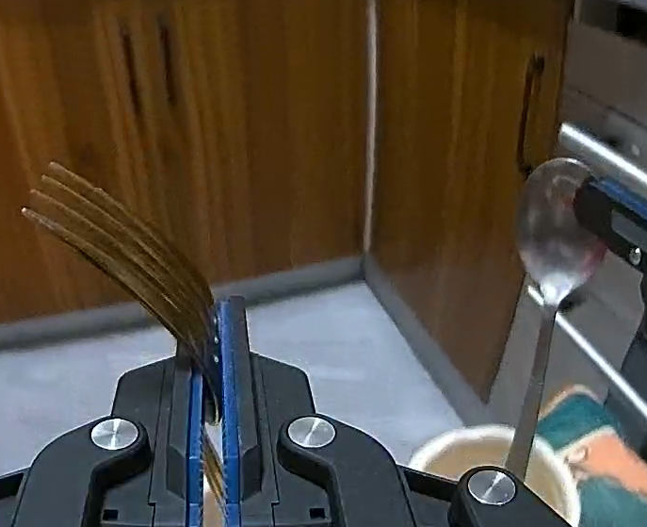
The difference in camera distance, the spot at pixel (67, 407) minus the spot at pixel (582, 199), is 79.3 centimeters.
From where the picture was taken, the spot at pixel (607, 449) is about 36.7 centimeters away.
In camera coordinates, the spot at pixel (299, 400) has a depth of 9.3 centimeters.
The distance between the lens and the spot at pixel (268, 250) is 117.5 centimeters.
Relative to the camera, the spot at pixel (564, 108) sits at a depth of 60.5 centimeters.
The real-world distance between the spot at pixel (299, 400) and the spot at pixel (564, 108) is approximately 61.4 centimeters.
